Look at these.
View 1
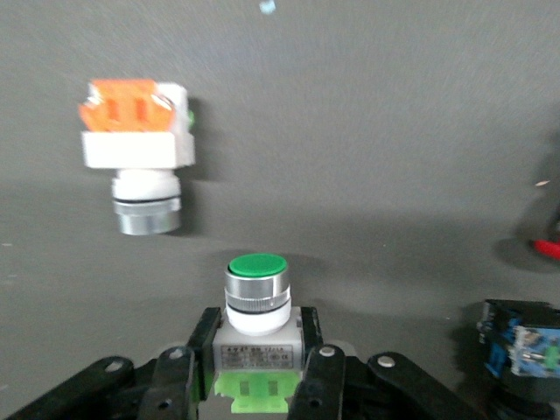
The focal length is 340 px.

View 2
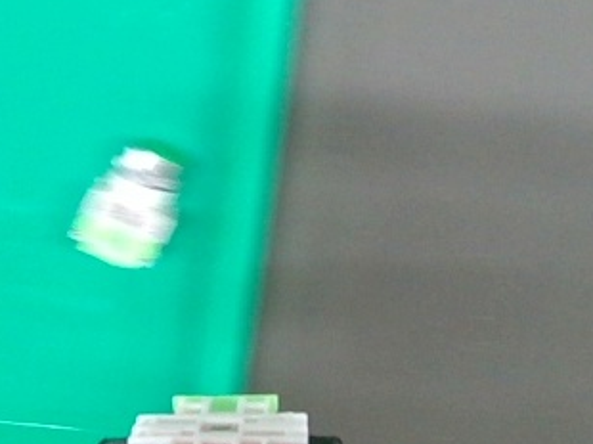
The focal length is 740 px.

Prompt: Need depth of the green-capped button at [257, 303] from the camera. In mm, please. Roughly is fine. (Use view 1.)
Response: 139

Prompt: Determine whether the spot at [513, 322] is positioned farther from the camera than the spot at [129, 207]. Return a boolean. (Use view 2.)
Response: True

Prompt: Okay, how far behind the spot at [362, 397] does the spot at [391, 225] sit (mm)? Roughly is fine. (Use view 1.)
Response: 64

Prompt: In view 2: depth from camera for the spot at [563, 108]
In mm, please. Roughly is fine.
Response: 398

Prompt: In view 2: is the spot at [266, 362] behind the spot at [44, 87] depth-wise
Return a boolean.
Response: True

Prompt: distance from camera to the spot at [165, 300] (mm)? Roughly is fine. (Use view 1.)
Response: 181

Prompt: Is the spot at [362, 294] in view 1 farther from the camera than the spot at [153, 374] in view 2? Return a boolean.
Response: False

